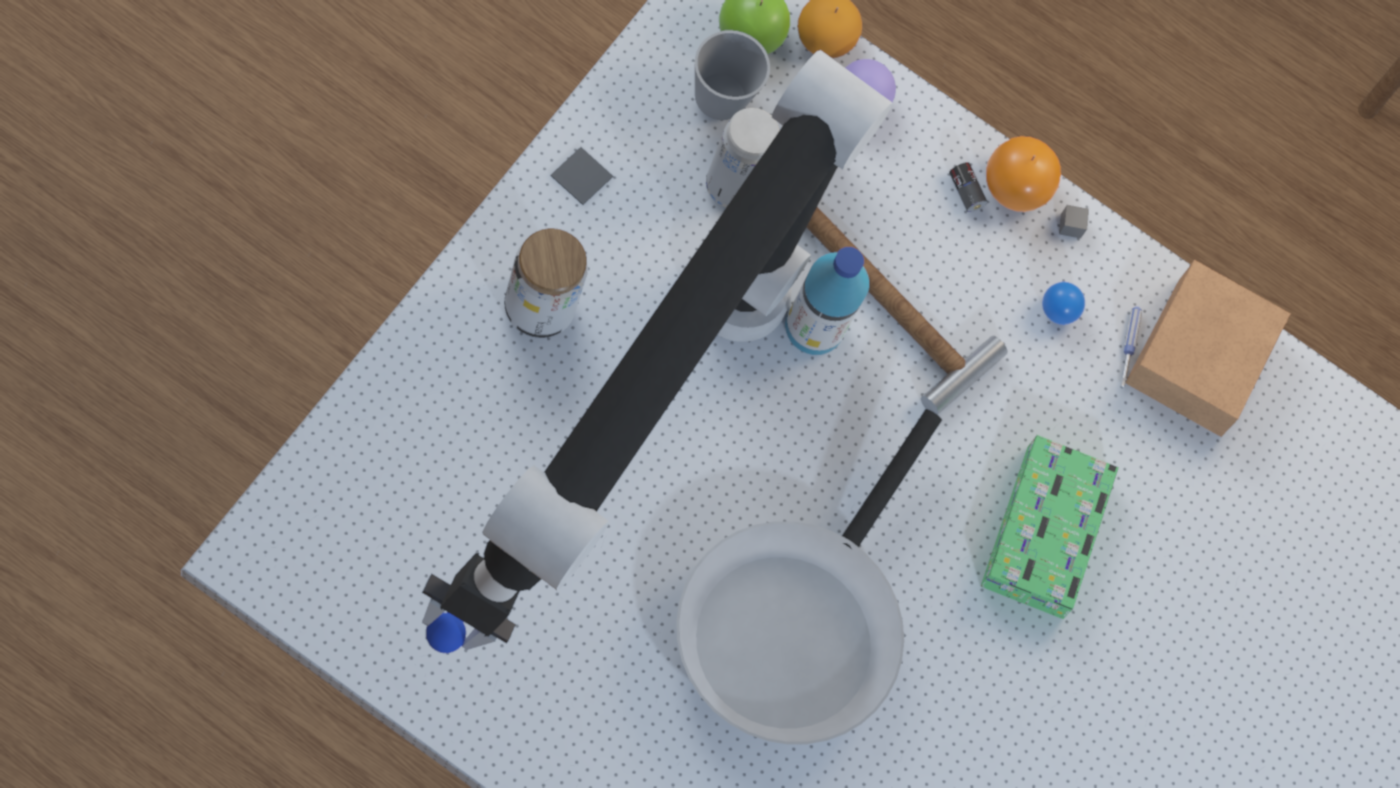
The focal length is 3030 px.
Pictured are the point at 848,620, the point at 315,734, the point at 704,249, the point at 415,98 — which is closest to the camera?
the point at 704,249

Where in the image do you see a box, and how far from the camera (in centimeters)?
(1208, 348), 330.5 centimeters

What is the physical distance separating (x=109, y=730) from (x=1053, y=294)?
4.447 feet

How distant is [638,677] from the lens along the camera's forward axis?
123.37 inches

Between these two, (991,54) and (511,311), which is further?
(991,54)

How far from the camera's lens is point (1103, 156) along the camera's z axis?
4.342 meters

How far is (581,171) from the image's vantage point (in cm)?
332.0

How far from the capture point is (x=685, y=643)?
312.1 centimetres

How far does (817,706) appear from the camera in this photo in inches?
123.98

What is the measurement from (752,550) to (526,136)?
46.81 inches

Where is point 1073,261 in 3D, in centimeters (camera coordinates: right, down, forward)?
(41.7, -14.8, 338.1)

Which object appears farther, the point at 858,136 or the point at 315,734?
the point at 315,734

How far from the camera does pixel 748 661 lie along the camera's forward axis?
315.4cm

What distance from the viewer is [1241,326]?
10.894 ft

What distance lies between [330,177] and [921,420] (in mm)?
1234

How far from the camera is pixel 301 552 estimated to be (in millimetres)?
3123

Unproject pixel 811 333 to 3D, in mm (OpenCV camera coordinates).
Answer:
(119, -65, 3240)

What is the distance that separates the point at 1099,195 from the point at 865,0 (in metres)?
0.440
